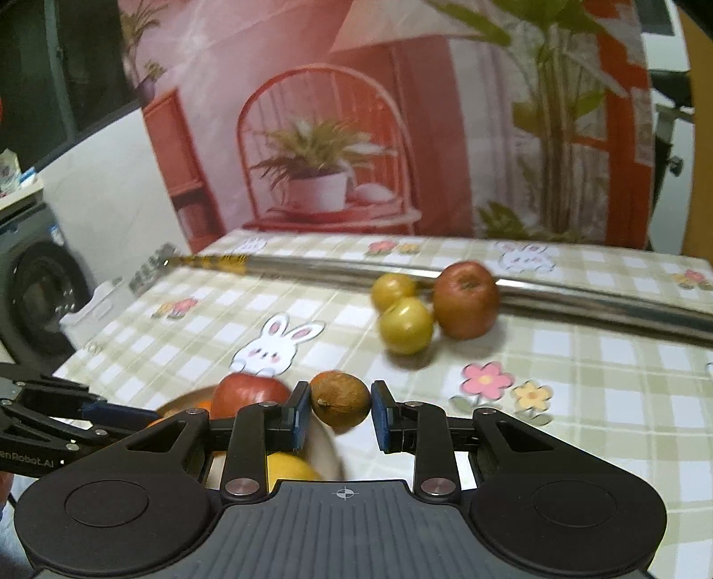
The spot at pixel (482, 91) or the spot at pixel (99, 158), which one's closer?
A. the spot at pixel (482, 91)
B. the spot at pixel (99, 158)
Answer:
A
What's the depth of the spot at pixel (301, 39) in this frame?
A. 9.9 in
B. 14.1 in
C. 28.4 in
D. 20.0 in
Answer:
D
Between the spot at pixel (174, 344) and the spot at pixel (264, 56), which is nearer the lens?
A. the spot at pixel (264, 56)
B. the spot at pixel (174, 344)
Answer:
B
